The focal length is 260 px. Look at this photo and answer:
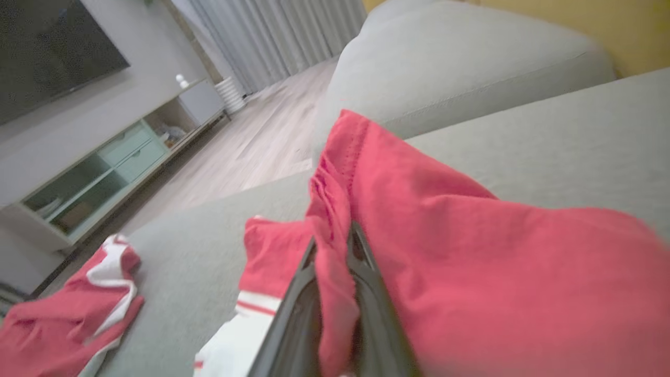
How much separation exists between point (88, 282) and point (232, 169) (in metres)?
1.477

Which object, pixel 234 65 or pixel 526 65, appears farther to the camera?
pixel 234 65

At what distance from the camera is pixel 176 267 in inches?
12.12

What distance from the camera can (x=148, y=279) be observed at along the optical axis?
0.317 meters

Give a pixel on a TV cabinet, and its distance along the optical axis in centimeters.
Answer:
[104, 167], 172.4 centimeters

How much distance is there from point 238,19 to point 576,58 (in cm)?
371.8

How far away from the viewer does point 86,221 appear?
1617mm

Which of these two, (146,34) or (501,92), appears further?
(146,34)

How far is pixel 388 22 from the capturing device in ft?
3.631

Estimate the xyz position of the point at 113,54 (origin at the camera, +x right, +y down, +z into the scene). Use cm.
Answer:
(-184.0, -128.3, 205.0)

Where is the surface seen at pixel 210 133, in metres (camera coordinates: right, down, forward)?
(-1.363, -0.828, 2.808)

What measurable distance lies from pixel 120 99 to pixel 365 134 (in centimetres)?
286.4

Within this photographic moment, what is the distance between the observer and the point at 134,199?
2149 mm

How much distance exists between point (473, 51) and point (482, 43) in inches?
1.50

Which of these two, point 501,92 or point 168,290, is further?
point 501,92

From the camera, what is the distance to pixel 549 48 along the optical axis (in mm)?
411

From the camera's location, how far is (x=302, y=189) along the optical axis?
1.067 feet

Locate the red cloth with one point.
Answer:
[471, 251]

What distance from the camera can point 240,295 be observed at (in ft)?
0.612
